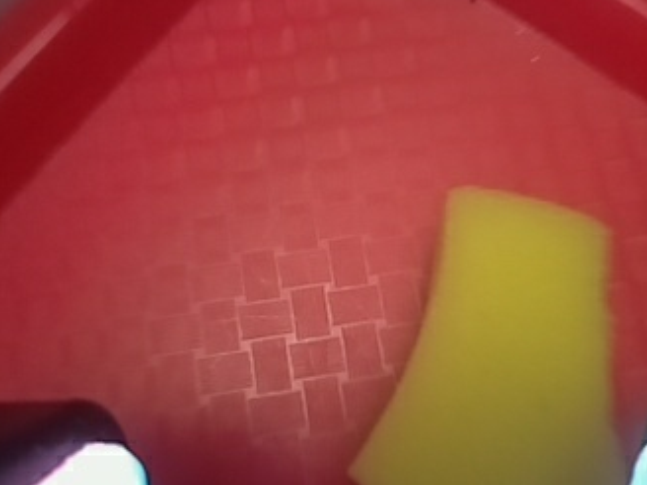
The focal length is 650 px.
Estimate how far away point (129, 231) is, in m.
0.122
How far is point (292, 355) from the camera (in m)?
0.117
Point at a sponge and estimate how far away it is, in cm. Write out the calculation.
Pixel: (503, 391)
Edges: (391, 399), (612, 399)
Span in pixels = 612 - 391 = 221 px
Actual span: about 3.2 cm
Depth = focal length * actual span / span in pixels = 650 * 3.2 / 221 = 9.4 cm
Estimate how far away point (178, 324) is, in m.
0.118
